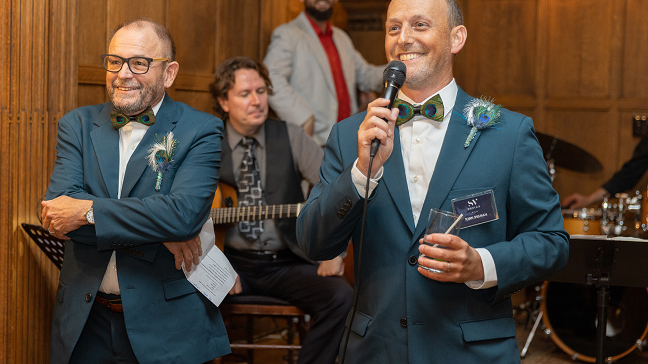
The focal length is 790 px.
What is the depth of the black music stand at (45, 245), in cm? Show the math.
Edge pixels: (21, 223), (61, 268)
True span ≈ 24.2 cm
Span in the image = √((61 − 21)² + (268 − 223)²) = 60 px
Depth = focal length × true span / span in the image = 790 × 24.2 / 60 = 318.6 cm
